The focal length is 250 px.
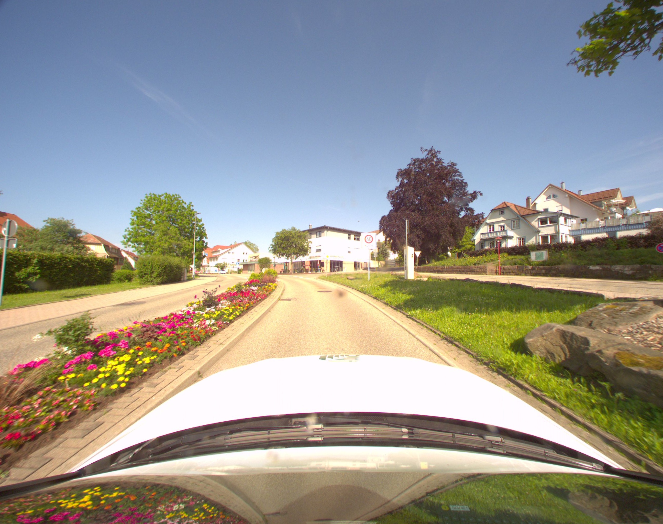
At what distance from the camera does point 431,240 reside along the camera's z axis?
33447 mm

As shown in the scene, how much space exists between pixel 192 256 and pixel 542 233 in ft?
160

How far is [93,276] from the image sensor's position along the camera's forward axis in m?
17.6

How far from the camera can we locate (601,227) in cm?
3257

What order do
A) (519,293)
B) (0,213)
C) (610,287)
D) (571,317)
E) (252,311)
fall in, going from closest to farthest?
(571,317) → (519,293) → (252,311) → (610,287) → (0,213)

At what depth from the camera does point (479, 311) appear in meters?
5.59

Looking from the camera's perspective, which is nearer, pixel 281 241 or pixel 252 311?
pixel 252 311

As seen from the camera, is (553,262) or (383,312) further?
(553,262)

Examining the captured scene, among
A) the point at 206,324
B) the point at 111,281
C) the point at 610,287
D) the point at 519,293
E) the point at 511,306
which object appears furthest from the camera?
the point at 111,281

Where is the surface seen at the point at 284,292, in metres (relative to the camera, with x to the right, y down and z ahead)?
(-2.80, 1.71, 13.35)

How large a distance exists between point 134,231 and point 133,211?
224 inches

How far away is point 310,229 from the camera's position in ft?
168

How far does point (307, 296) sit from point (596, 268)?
67.7ft

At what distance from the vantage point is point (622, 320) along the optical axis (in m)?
3.40

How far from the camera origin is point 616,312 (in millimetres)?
3606

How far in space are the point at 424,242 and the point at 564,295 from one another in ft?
96.0

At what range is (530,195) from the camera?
41673 millimetres

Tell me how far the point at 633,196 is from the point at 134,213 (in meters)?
83.8

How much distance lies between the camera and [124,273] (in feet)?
103

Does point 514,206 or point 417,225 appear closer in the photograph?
point 417,225

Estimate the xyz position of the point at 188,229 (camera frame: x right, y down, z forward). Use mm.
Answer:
(-20436, -4204, 34378)

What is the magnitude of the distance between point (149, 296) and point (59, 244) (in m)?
28.9

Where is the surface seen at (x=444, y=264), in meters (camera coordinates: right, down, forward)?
(12.70, 0.48, 29.04)
